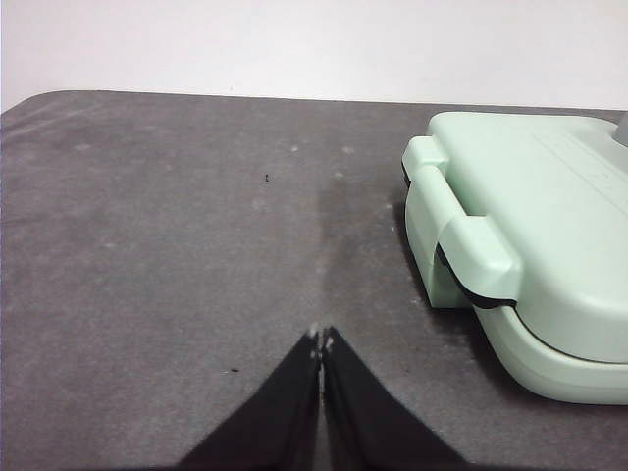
<question>So how far away from us is the point at (196, 187) in this picture, in inches? Reply in plain English.</question>
<answer>16.9 in.</answer>
<question>Any idea how far the point at (564, 392) is from the point at (345, 118), in inches? Reply in plain English.</question>
<answer>Estimated: 18.9 in.</answer>
<question>Length of the straight line joining the point at (382, 196) and the point at (196, 187), in inches? Reply in plain English.</question>
<answer>Approximately 7.1 in.</answer>
<question>Which has the lower depth value, the point at (498, 338) or the point at (375, 146)? Reply in plain English.</question>
<answer>Going with the point at (498, 338).</answer>
<question>Let me know the depth of the point at (382, 196). Give it in inches. Reply in plain English.</question>
<answer>I'd say 17.1 in.</answer>
<question>How far off is the point at (224, 244) from whoever took this picture, in inches? Reply in plain English.</question>
<answer>I'd say 13.9 in.</answer>
